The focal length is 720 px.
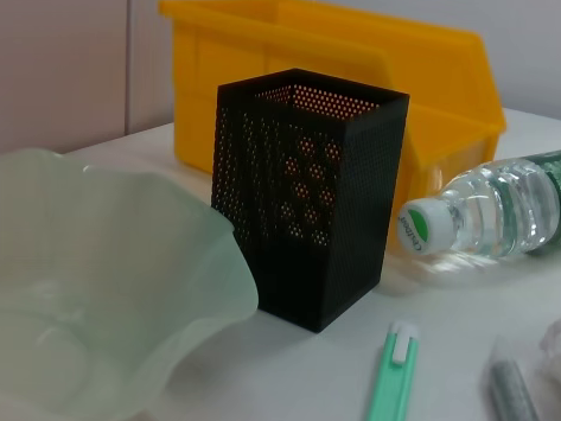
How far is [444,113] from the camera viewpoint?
52.9cm

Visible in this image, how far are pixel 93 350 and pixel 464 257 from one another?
0.23 metres

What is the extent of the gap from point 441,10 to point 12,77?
52.8 centimetres

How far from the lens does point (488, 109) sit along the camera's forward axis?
0.51 meters

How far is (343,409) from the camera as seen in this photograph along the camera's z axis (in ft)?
0.99

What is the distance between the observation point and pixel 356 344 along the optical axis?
0.35 meters

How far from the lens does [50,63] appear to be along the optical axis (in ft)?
1.70

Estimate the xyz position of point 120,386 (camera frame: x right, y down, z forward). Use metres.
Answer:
(-0.065, 0.072, 0.301)

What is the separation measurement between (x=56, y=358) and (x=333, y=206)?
0.446 ft

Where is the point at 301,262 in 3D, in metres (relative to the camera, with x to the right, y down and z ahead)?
(0.010, 0.025, 0.344)

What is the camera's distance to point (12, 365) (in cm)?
30.7

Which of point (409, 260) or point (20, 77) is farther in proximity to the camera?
point (20, 77)

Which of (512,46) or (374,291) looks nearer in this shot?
(374,291)

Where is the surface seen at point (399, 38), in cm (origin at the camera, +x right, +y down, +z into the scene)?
(8.8, -12.8, 53.3)

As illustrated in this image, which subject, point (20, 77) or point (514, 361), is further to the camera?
point (20, 77)

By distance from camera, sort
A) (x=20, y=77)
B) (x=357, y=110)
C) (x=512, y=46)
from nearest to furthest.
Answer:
(x=357, y=110) → (x=20, y=77) → (x=512, y=46)

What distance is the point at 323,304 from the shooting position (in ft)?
1.14

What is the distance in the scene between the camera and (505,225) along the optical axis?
1.370 ft

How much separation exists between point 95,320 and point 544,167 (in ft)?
0.92

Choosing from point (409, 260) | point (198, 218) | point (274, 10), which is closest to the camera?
point (198, 218)

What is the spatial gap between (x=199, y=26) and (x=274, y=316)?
0.22m

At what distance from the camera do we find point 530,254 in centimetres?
46.1

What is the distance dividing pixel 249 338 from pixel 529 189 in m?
0.20
